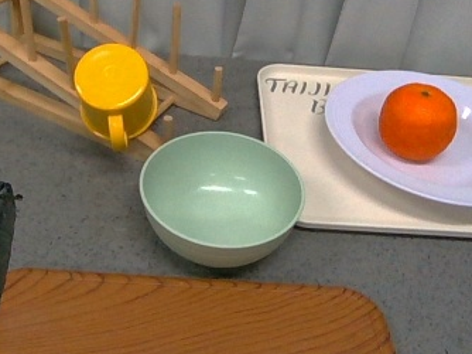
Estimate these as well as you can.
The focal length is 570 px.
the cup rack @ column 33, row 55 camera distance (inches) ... 23.5
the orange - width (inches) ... 2.8
